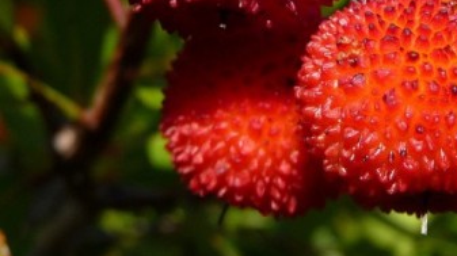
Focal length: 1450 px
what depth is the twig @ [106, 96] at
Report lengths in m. 0.182
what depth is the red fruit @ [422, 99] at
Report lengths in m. 0.119
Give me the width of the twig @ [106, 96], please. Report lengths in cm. 0.4
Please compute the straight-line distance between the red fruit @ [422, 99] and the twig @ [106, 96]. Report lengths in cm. 7.3
